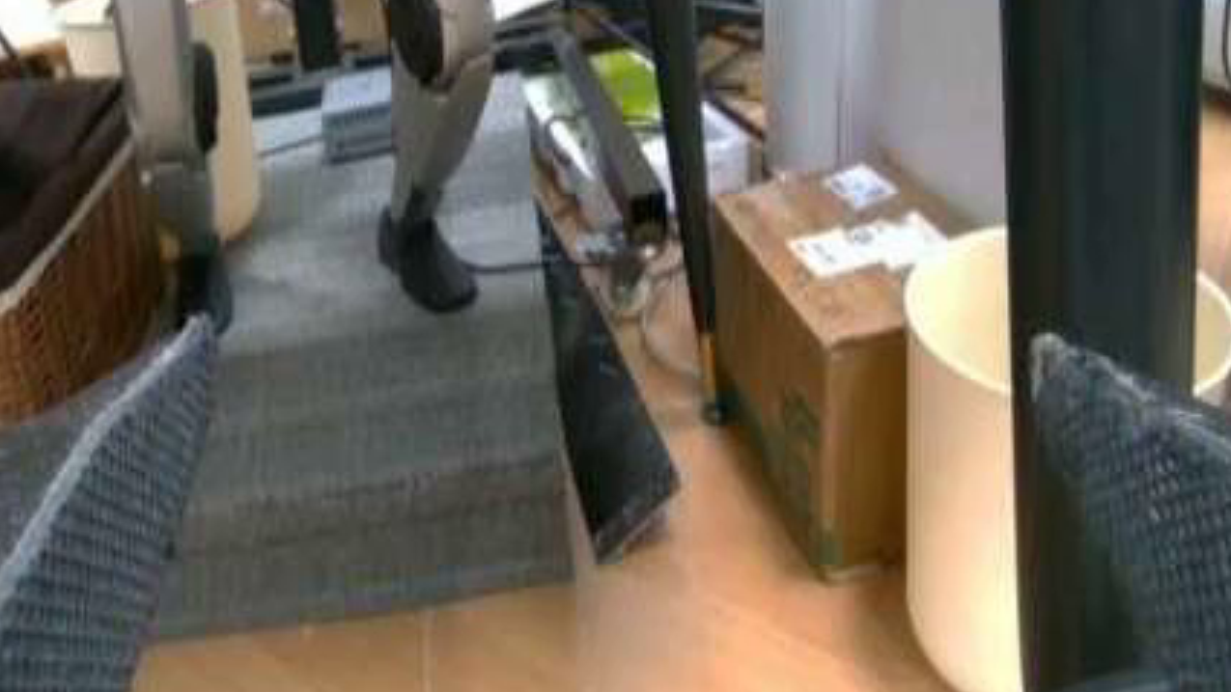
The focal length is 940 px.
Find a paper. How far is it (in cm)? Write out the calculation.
Location: (873, 244)
Edges: (804, 261), (940, 234)
Apparent size = √((940 − 804)² + (261 − 234)²) = 139 px
Real size ≈ 13.7 cm
Depth = focal length × real size ÷ apparent size = 940 × 13.7 ÷ 139 = 92.6 cm
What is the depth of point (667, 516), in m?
0.977
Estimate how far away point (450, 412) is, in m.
0.976
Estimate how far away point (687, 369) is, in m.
1.160
